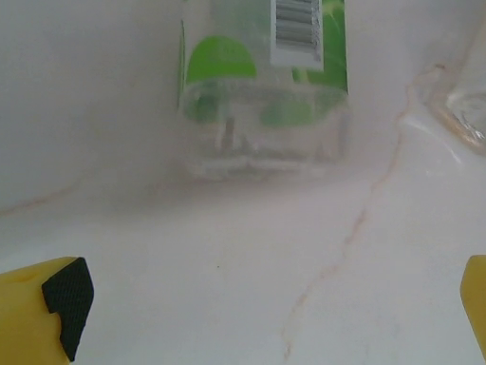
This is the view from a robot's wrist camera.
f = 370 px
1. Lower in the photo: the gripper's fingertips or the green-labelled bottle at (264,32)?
the gripper's fingertips
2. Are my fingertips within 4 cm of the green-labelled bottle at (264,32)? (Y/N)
N
